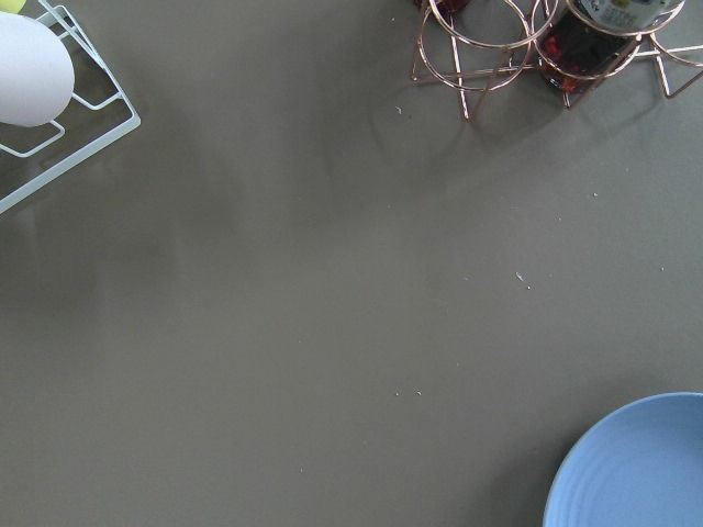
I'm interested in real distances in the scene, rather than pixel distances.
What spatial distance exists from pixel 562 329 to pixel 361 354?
16.7 cm

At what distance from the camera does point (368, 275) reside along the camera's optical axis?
0.42 metres

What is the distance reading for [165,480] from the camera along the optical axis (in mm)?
404

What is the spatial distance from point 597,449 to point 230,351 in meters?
0.30

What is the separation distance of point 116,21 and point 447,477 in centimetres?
47.7

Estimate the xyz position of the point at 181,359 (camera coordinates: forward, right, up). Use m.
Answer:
(0.414, -0.138, -0.075)

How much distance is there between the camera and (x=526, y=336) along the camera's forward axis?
16.53 inches

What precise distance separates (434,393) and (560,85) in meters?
0.28

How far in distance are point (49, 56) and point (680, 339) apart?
1.719 ft

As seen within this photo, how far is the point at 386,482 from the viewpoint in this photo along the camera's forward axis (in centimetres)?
40.6

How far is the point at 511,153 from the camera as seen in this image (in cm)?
43.7

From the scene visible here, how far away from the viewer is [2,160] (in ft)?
1.41

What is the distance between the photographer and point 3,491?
0.40 m

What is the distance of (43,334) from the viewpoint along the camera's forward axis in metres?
0.41

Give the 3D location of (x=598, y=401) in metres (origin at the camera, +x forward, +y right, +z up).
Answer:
(0.415, 0.200, -0.110)

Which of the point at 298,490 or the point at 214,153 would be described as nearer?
the point at 298,490

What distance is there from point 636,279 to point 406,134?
0.23 m

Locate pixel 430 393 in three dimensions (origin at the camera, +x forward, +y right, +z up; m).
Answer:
(0.414, 0.063, -0.103)

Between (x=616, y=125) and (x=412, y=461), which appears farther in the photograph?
(x=616, y=125)

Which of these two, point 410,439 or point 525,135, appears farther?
point 525,135

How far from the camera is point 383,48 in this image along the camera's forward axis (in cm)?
44.5
